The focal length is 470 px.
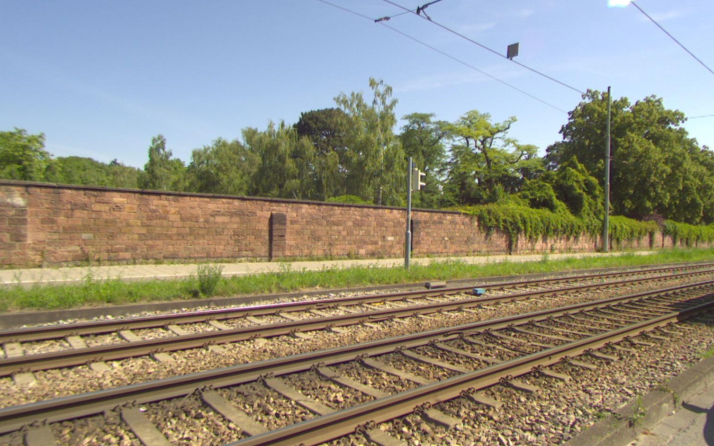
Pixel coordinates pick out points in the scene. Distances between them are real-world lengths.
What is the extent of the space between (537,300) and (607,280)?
279 inches

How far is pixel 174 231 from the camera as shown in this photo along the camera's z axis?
1378 centimetres

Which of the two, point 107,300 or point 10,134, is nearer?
point 107,300

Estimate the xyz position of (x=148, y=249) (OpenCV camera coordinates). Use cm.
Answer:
(-593, 72, 1329)

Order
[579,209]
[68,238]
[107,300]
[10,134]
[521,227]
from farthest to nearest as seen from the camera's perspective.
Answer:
[10,134] → [579,209] → [521,227] → [68,238] → [107,300]

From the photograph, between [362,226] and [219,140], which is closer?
[362,226]

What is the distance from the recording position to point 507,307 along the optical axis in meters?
9.39

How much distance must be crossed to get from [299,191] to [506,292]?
3674 cm

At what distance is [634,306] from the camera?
33.6ft

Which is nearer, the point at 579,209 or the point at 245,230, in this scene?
the point at 245,230

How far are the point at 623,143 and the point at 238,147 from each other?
4637 cm

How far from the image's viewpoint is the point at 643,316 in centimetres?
891

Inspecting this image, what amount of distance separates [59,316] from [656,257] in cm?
2649

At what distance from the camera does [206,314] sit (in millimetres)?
7479

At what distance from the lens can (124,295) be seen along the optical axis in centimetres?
779

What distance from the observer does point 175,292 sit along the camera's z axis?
8235 millimetres

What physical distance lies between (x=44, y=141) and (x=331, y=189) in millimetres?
45791

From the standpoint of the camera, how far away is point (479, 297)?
1083cm

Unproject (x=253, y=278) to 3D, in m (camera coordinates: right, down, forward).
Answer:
(-2.14, 1.12, 9.71)

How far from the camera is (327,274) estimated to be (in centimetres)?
1105

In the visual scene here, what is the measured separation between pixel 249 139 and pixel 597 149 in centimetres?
4338

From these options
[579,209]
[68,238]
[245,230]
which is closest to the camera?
[68,238]

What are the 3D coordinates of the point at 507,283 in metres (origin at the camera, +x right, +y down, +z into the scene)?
(4.21, 1.63, 13.15)
